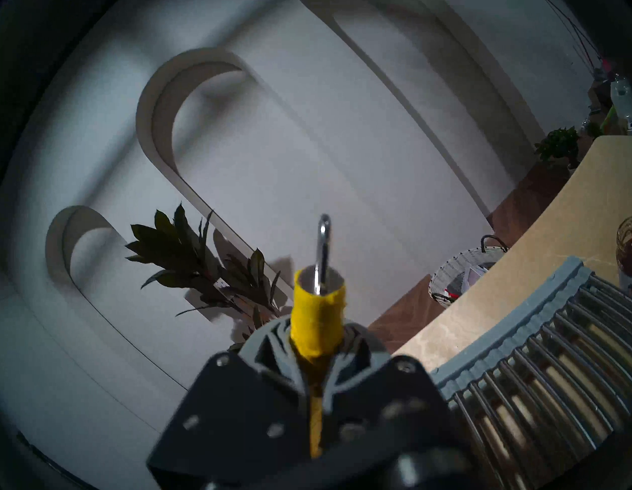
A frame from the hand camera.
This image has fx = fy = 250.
Along the camera's viewing axis, pixel (x=296, y=148) is 1.5 m out.
In this photo, of pixel (x=515, y=184) and pixel (x=197, y=232), the one closer to the camera is pixel (x=197, y=232).
The estimated depth of pixel (x=520, y=294) from the camera is 0.3 m.
Between pixel (x=450, y=62) and pixel (x=498, y=38), the distance is 0.4 m.
The depth of pixel (x=450, y=62) exceeds that of pixel (x=162, y=71) by 0.2 m.
From the lens, pixel (x=498, y=38) is about 1.2 m away.
